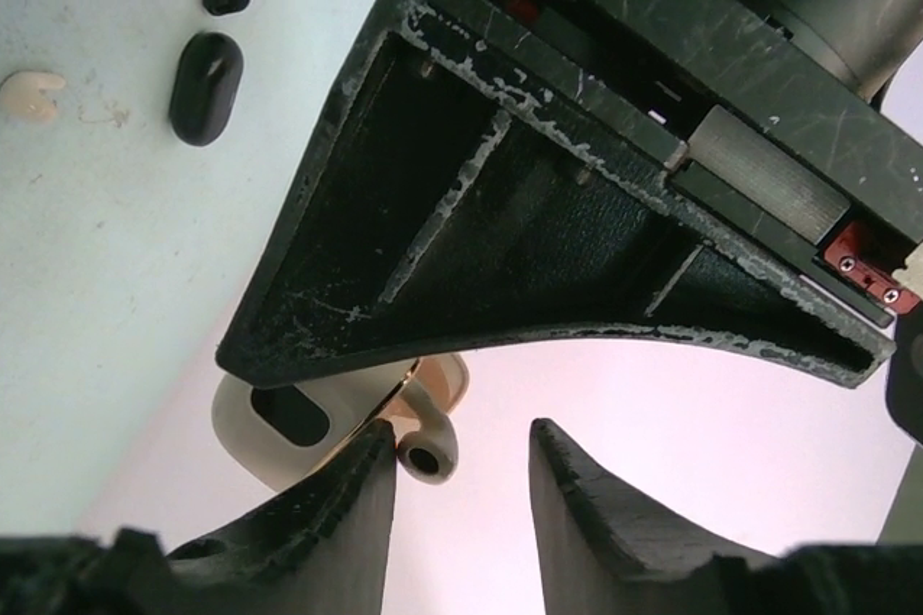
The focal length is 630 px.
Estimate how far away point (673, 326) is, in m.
0.105
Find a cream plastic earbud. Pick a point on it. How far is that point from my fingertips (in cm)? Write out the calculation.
Where the fingertips would meet: at (457, 423), depth ≈ 14.9 cm
Cream plastic earbud: at (23, 100), depth ≈ 23.9 cm
Forward = object depth − fingertip depth = 23.9 − 14.9 = 9.0 cm
Right of the fingertips ≈ -16.9 cm
Down from the fingertips ≈ -11.4 cm
Distance = √(forward² + right² + down²) = √(9.0² + (-16.9)² + (-11.4)²) = 22.3 cm
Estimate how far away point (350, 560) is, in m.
0.090
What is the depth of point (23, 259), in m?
0.306
